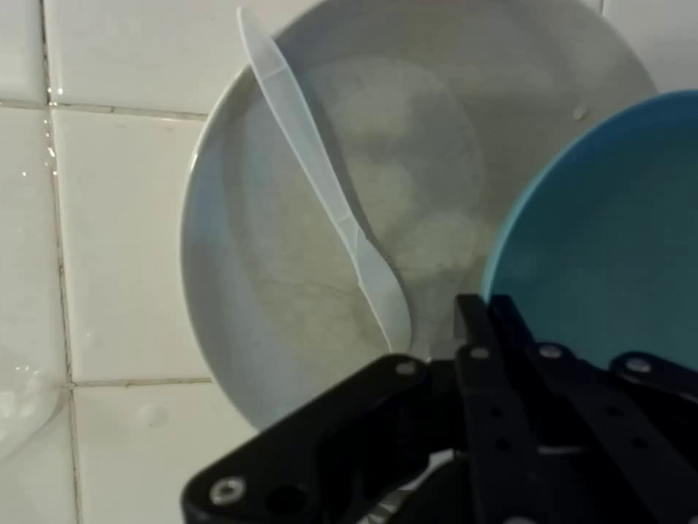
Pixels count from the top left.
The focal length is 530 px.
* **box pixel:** not in this picture
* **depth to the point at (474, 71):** 0.217 m
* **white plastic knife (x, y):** (316, 160)
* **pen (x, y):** not in frame
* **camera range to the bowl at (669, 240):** 0.202 m
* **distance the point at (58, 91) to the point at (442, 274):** 0.168 m
